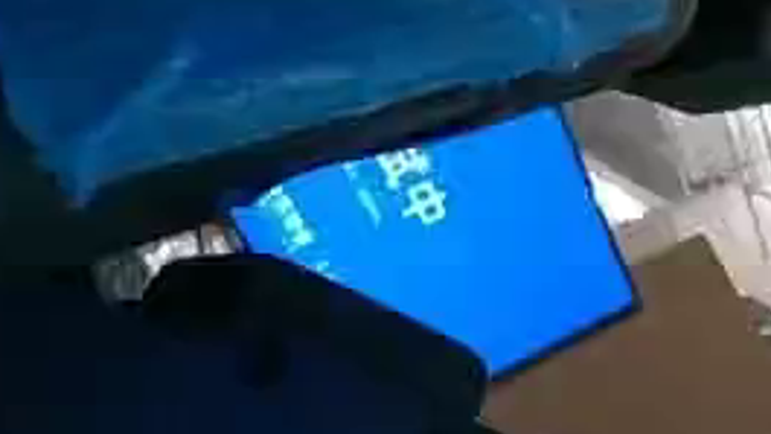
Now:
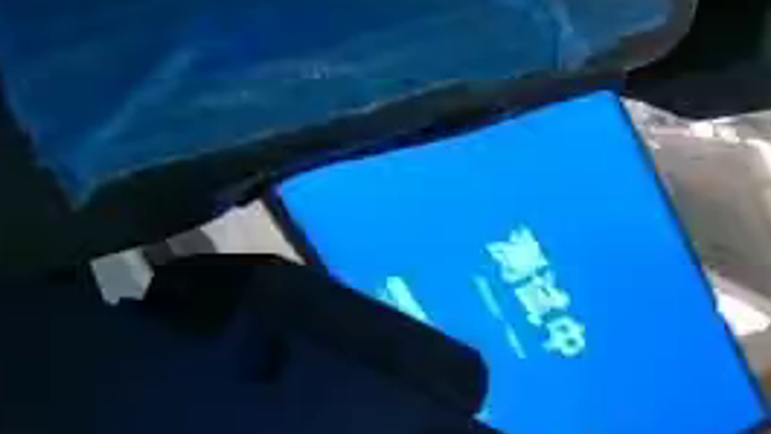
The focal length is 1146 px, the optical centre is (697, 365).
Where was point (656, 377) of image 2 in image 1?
[522, 254]
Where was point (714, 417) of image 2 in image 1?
[580, 302]
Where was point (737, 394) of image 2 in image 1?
[608, 283]
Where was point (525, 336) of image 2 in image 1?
[384, 203]
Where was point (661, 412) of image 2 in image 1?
[527, 291]
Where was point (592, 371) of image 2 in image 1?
[455, 244]
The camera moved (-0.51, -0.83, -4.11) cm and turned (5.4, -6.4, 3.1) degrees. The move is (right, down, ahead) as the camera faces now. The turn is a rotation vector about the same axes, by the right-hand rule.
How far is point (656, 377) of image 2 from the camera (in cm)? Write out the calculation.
In image 1: (522, 254)
Lens distortion: small
Without the rotation = (522, 254) rotated by (-5.4, 6.4, -3.1) degrees = (649, 369)
Disparity in y = 369 - 377 = -8 px, too small to triangulate
Depth ~ 135.0 cm
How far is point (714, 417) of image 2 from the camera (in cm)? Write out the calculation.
In image 1: (580, 302)
Lens distortion: small
Without the rotation = (580, 302) rotated by (-5.4, 6.4, -3.1) degrees = (708, 413)
Disparity in x = 708 - 714 = -6 px, too small to triangulate
Depth ~ 138.5 cm
